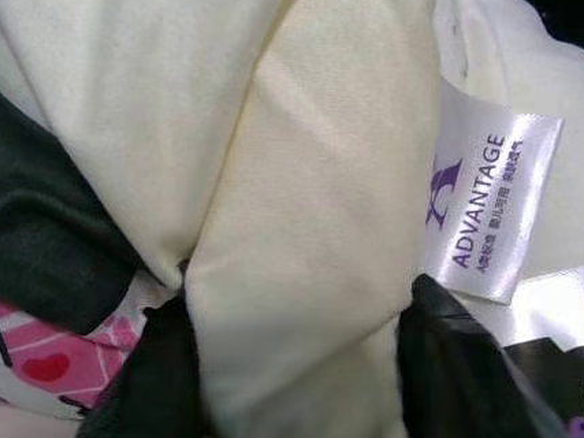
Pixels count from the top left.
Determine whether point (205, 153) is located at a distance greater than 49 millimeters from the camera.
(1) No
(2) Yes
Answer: (2) Yes
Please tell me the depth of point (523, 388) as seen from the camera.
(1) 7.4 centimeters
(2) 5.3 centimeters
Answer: (1) 7.4 centimeters
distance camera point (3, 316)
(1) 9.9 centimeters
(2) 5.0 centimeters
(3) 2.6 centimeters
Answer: (1) 9.9 centimeters
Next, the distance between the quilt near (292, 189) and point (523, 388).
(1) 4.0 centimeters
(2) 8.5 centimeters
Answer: (1) 4.0 centimeters
